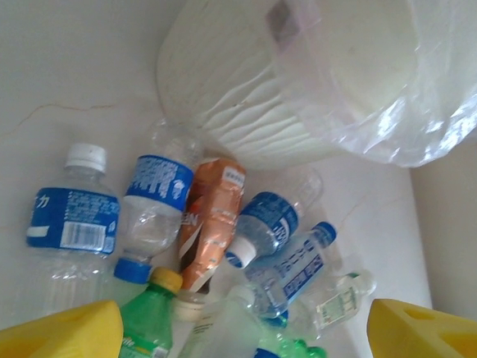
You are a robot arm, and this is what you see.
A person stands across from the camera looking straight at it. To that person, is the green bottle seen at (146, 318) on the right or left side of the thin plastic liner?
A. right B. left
A
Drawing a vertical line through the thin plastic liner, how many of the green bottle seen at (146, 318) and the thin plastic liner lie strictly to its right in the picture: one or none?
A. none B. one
A
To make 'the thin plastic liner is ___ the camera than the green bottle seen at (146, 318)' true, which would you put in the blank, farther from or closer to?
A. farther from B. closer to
B
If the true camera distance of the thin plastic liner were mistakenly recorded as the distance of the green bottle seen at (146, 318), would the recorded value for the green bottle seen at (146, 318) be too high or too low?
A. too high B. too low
B
